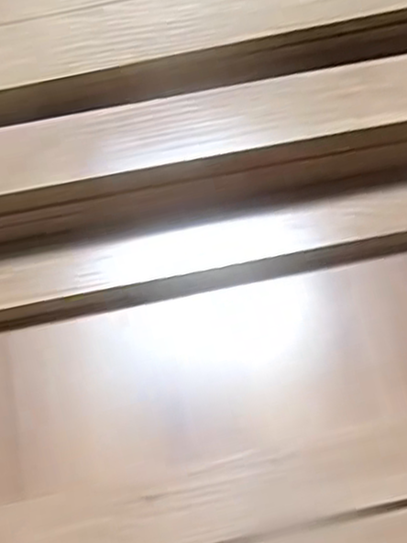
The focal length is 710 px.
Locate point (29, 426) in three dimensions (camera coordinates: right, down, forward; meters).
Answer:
(-0.134, 0.121, 0.560)

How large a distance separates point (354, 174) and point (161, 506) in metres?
0.33

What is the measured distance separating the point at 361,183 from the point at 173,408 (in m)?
0.26

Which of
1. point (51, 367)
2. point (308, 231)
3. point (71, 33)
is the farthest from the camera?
point (308, 231)

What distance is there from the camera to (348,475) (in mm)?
484

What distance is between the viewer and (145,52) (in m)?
0.51

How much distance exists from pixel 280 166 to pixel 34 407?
28.6 cm

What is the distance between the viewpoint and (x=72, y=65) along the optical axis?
503mm

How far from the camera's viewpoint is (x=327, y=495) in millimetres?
480

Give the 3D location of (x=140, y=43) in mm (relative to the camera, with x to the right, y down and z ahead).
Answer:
(-44, -159, 509)

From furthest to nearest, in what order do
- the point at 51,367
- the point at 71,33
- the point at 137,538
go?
the point at 51,367 → the point at 71,33 → the point at 137,538

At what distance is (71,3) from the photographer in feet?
1.73

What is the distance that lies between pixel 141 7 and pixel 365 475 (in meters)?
0.37

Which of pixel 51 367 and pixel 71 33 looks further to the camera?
pixel 51 367

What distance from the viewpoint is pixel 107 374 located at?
1.898 feet

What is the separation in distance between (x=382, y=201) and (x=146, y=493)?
327 mm

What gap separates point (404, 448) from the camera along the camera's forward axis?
487mm

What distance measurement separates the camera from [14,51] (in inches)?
20.14

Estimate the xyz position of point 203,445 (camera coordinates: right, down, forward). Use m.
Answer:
(0.001, 0.133, 0.542)

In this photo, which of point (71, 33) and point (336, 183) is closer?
point (71, 33)

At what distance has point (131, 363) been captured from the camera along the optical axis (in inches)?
22.94

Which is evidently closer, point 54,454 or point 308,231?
point 54,454

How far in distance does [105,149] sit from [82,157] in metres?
0.02
